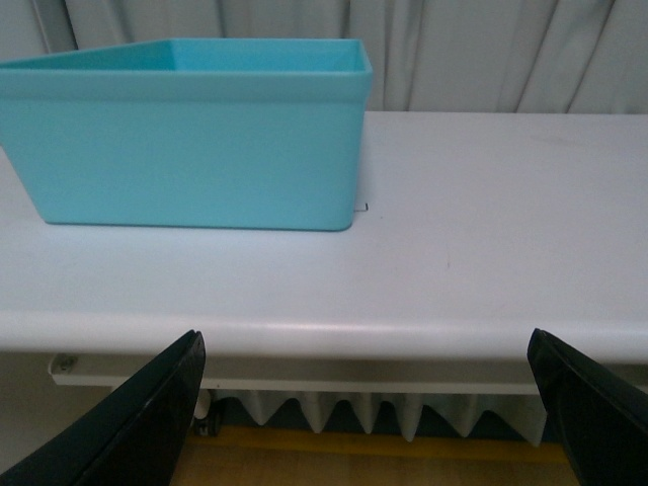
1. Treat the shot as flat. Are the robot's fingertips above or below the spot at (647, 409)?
above
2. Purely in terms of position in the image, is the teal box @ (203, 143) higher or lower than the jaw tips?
higher
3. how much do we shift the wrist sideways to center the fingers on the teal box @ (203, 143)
8.9 cm to the left
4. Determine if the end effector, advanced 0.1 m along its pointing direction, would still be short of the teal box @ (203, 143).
yes
